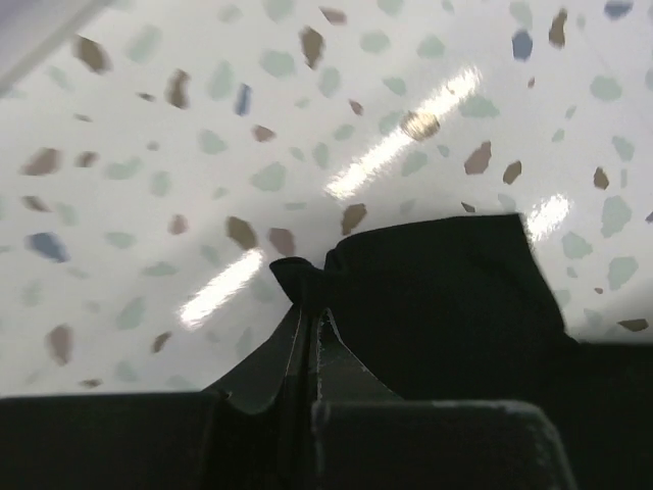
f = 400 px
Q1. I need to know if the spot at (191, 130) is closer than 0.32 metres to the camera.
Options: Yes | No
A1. Yes

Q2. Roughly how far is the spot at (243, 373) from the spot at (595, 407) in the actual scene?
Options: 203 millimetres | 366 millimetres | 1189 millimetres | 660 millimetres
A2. 203 millimetres

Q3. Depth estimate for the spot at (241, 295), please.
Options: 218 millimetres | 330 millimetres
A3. 218 millimetres

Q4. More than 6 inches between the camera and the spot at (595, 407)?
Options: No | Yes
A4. Yes

